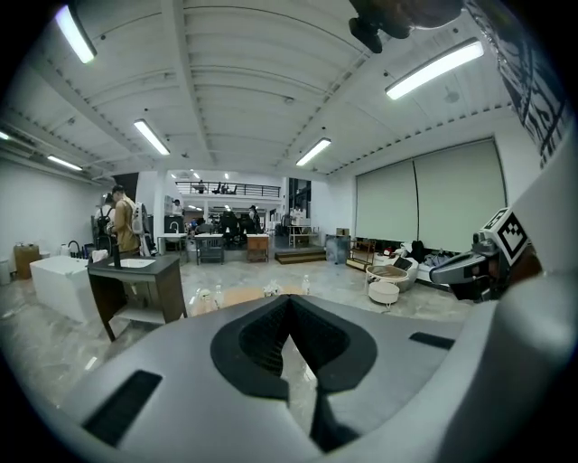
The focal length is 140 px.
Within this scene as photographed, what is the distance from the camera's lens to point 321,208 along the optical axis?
5.17 metres

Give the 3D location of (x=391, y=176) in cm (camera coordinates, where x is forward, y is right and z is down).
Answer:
(276.8, 251.7, -130.8)

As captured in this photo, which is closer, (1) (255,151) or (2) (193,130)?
(2) (193,130)

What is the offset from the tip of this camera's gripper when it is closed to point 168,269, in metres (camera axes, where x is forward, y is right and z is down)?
(0.803, -1.030, 0.278)

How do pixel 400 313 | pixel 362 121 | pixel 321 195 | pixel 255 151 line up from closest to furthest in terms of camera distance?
pixel 400 313 < pixel 362 121 < pixel 255 151 < pixel 321 195

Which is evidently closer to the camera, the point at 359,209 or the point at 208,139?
the point at 208,139

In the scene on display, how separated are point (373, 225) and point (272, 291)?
3482mm

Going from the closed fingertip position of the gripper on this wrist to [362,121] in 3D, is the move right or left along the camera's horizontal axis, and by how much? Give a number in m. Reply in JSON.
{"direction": "right", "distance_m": 1.288}

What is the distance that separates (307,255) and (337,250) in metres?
0.98

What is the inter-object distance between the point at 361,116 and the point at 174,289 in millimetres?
3422

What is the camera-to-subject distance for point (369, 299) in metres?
1.76

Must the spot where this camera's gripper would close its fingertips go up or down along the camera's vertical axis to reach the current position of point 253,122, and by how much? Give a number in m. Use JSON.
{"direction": "up", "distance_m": 1.993}

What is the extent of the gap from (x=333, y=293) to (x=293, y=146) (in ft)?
10.29

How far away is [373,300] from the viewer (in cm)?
172.6

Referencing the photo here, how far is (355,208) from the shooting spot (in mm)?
3855

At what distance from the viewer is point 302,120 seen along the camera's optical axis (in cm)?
202.3

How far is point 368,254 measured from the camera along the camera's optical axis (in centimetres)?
310.6

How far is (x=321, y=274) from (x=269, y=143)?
125.79 inches

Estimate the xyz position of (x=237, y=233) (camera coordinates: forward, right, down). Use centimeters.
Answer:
(458.1, -177.4, 13.1)

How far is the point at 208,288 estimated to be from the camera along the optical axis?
2032 millimetres

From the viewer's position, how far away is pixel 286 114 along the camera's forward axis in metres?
1.87

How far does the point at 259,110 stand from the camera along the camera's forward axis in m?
1.76

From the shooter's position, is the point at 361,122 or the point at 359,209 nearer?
the point at 361,122

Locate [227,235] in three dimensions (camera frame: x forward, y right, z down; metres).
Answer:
(4.131, -1.971, 0.178)

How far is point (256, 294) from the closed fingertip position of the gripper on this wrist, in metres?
1.24

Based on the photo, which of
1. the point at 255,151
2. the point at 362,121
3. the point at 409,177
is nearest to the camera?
the point at 362,121

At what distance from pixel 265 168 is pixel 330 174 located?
2309 millimetres
